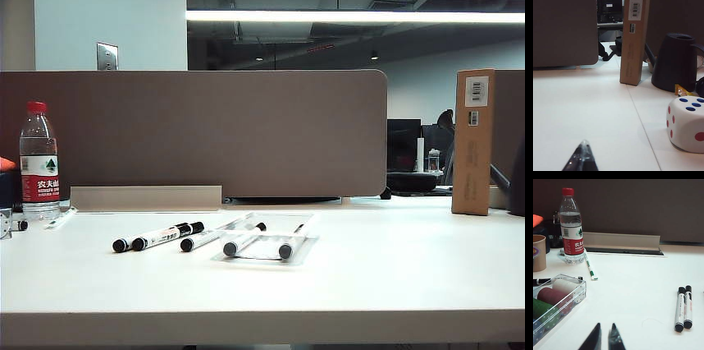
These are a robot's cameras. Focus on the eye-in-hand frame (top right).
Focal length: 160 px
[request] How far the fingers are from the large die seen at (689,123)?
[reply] ~0.258 meters.
